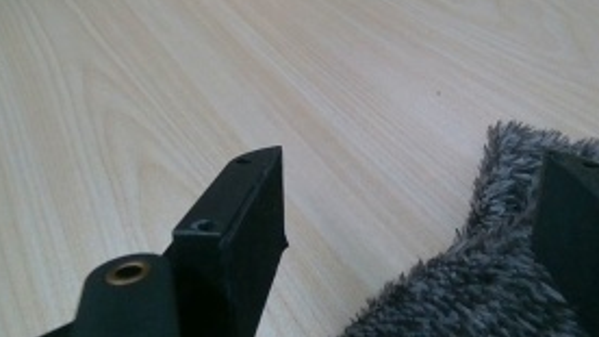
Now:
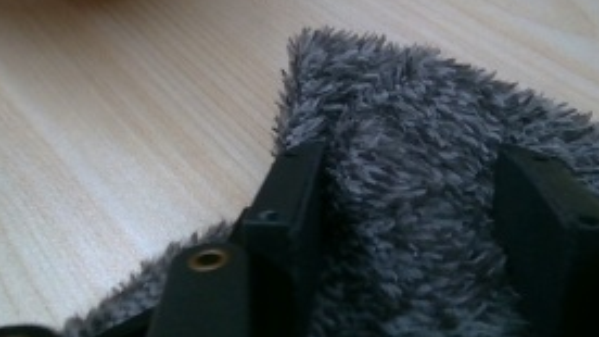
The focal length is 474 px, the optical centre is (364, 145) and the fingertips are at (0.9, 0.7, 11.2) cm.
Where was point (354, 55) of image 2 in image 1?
[539, 141]
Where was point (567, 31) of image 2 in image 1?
out of view
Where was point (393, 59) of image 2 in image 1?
[569, 147]
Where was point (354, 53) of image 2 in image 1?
[539, 140]
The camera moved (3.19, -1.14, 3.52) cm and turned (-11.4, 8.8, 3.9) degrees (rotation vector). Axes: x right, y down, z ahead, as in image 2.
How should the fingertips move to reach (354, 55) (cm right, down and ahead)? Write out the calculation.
Match in image 1: (539, 141)
Lens distortion: small
Without the rotation = (539, 141) rotated by (11.4, -8.8, -3.9) degrees = (459, 38)
Parallax in x = 459 - 354 = 105 px
Pixels from centre = 459 - 364 = 95 px
Depth = (focal length · move right - pixels from centre · move ahead) / parallax = (474 · 3.19 - 95 · 3.52) / 105 = (1512.06 - 334.4) / 105 = 1177.66 / 105 = 11.2 cm
Right of the camera = (x - centre x) · depth / focal length = (354 - 364) · 11.2 / 474 = -0.2 cm
Down from the camera = (y - centre y) · depth / focal length = (55 - 145) · 11.2 / 474 = -2.1 cm
From the fingertips = (right, down, depth) - fingertips = (-0.2, -2.1, 11.2) - (0.9, 0.7, 11.2) = (-1.1, -2.8, 0.0) cm
Between the fingers? no
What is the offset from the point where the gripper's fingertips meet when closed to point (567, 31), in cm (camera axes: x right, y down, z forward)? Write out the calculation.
Match in image 1: out of view, so can't triangulate
Estimated depth ≈ 14.1 cm
Right of the camera = (x - centre x) · depth / focal length = (567 - 364) · 14.1 / 474 = 6.0 cm
Down from the camera = (y - centre y) · depth / focal length = (31 - 145) · 14.1 / 474 = -3.4 cm
From the fingertips = (right, down, depth) - fingertips = (6.0, -3.4, 14.1) - (0.9, 0.7, 11.2) = (5.1, -4.1, 2.9) cm
Between the fingers? no
